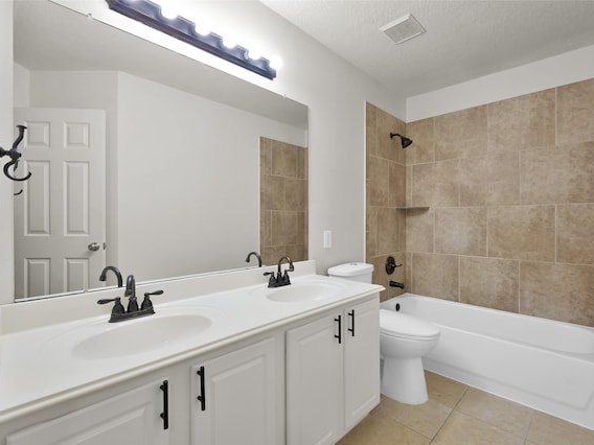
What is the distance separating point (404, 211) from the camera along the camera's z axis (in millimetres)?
3072

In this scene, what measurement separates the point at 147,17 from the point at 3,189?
0.90m

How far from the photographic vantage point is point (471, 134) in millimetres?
2668

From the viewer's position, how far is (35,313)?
1080 millimetres

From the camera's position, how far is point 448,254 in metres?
2.80

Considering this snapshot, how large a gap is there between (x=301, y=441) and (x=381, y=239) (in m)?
1.80

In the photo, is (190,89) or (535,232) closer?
(190,89)

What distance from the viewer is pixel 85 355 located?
3.26 feet

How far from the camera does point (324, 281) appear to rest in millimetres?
1853

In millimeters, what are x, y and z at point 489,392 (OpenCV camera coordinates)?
(1327, 1167, 2055)

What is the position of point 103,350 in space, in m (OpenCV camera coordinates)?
(-0.67, 0.44, 1.06)

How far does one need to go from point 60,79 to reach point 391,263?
8.55ft

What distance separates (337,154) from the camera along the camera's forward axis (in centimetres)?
227

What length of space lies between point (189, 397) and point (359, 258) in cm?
178

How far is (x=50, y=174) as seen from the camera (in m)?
1.15

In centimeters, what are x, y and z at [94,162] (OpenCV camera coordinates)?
(-81, -24, 124)

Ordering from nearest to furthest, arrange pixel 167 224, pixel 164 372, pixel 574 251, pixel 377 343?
pixel 164 372 < pixel 167 224 < pixel 377 343 < pixel 574 251

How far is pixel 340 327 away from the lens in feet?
4.85

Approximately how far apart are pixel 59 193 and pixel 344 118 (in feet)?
6.11

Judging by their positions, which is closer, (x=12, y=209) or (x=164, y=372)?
(x=164, y=372)

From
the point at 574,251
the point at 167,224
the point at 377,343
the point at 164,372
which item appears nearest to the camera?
the point at 164,372

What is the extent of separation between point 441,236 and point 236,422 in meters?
2.44

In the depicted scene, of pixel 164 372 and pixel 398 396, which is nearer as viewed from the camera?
pixel 164 372
